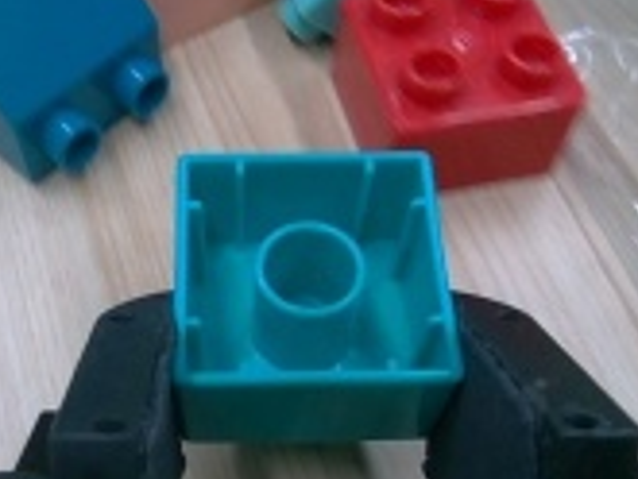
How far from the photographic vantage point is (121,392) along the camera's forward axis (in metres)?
0.073

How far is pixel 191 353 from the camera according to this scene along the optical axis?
3.32 inches

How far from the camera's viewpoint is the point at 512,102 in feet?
0.441

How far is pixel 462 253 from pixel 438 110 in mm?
24

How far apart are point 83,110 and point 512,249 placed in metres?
0.074

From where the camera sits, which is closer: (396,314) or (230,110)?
(396,314)

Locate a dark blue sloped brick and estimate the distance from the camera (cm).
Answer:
[25,17], 12.9 cm

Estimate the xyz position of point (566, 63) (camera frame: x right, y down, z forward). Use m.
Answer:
(0.038, -0.027, 0.139)

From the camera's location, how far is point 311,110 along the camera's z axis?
0.155 m

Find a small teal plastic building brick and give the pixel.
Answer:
(311, 299)

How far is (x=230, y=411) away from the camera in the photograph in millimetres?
84

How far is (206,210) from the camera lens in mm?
97

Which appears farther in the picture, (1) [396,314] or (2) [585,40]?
(2) [585,40]

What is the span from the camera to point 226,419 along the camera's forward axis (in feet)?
0.278

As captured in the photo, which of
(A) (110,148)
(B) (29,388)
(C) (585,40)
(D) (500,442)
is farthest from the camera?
(C) (585,40)

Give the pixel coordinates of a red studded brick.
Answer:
(462,67)

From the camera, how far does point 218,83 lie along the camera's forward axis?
0.157 m

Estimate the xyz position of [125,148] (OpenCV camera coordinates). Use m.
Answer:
(-0.034, -0.016, 0.147)

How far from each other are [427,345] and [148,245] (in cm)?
6.4

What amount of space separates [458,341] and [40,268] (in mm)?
76
